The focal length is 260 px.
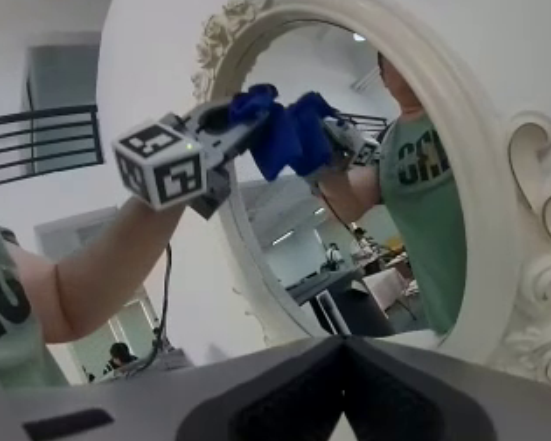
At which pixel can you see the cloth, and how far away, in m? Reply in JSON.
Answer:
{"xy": [280, 135], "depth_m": 0.350}

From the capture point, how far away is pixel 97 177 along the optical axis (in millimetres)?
2456

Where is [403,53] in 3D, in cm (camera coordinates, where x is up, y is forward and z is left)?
(15.0, 19.1, -10.6)

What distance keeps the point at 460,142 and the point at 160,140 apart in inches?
10.90

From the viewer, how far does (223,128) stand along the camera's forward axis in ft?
1.153

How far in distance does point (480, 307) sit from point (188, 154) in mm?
314

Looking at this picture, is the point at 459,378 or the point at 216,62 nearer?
the point at 459,378

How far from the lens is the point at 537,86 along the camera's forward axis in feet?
0.434

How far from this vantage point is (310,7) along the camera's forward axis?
0.860ft

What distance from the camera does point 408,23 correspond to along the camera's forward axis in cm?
18.0

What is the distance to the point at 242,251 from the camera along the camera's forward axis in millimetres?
567

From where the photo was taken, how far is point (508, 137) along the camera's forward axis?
5.59 inches

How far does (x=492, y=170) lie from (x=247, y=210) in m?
0.469

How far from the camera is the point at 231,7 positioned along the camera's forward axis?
0.359 meters

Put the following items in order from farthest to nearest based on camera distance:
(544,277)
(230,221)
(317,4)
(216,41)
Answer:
(230,221), (216,41), (317,4), (544,277)

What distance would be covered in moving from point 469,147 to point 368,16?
163mm

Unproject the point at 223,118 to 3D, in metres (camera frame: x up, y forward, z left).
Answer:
(0.137, 0.352, 0.074)

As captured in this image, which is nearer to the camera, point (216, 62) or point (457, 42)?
point (457, 42)

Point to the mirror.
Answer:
(382,231)
